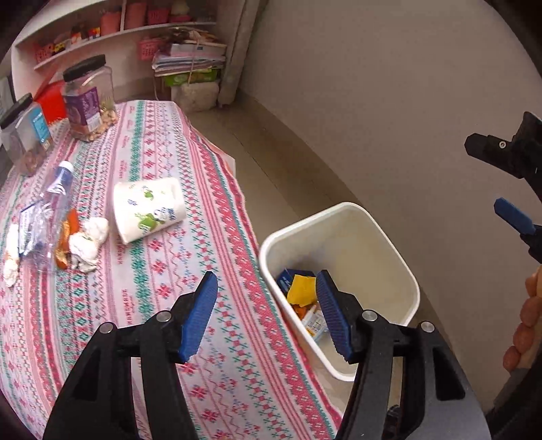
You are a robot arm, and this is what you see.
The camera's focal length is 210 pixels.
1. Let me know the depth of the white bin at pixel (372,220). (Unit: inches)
13.2in.
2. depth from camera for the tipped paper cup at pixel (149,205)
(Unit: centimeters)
20.0cm.
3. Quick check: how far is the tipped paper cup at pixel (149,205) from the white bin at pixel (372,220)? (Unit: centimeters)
~34.2cm
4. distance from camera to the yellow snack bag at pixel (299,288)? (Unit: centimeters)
Its depth is about 41.1cm.
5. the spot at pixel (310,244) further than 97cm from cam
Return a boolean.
False
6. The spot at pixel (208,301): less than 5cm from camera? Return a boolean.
False
